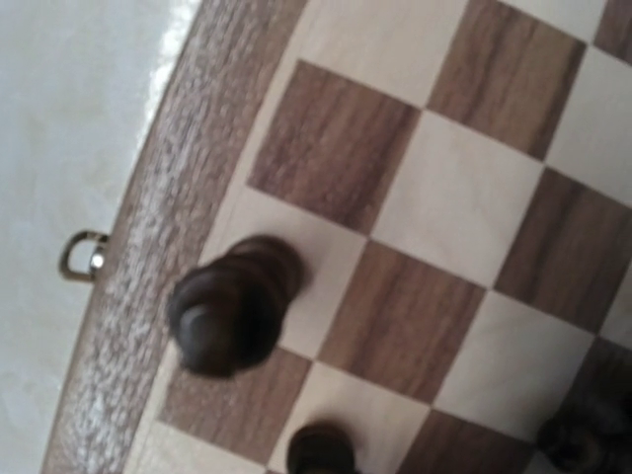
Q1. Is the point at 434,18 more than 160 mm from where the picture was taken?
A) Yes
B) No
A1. B

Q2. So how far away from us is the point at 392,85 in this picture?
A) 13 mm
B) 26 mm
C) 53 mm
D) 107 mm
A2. D

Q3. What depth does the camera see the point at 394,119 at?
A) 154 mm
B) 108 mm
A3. B

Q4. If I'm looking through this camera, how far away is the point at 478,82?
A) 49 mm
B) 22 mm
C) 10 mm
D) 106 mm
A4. D

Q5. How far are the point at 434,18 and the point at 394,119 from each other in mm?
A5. 25 mm.

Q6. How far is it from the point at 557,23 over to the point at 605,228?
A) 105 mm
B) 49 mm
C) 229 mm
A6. B

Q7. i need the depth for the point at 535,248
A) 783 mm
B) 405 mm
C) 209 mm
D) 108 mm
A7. D

